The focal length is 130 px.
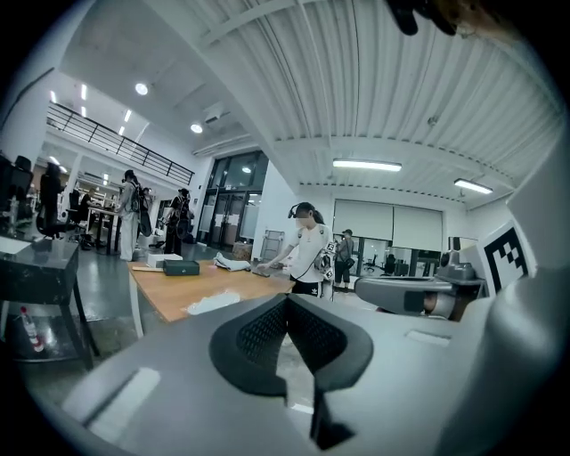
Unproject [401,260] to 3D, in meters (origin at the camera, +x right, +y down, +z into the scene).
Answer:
(3.089, 0.817, 2.873)

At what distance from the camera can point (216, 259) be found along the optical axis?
3.977 feet

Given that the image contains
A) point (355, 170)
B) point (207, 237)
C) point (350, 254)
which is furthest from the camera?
point (207, 237)

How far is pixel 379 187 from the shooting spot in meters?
2.952

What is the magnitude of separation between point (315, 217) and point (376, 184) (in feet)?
8.982

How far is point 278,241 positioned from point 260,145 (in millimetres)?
2458

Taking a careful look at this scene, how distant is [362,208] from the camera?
3258 millimetres

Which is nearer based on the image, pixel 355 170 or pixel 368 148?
pixel 368 148

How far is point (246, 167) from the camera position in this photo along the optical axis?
513.0cm

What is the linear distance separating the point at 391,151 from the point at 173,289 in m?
2.767

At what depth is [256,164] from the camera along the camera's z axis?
4.969 m

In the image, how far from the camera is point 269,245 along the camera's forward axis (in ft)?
12.442

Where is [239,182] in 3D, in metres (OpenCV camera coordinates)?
(-1.854, -1.935, 5.107)

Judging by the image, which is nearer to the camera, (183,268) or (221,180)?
(183,268)

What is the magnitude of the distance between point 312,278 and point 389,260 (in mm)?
3120

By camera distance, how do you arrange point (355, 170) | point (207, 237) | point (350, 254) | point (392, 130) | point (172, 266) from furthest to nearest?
point (207, 237) → point (350, 254) → point (355, 170) → point (392, 130) → point (172, 266)

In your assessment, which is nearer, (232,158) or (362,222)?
(362,222)

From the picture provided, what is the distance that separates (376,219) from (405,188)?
3.675 ft

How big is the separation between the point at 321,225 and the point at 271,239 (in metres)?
2.701

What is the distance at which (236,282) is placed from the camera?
898 millimetres

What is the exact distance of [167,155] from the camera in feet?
14.391

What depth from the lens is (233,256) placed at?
4.118m

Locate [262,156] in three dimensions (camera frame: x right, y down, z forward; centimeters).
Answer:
(-90.9, -295.2, 494.6)
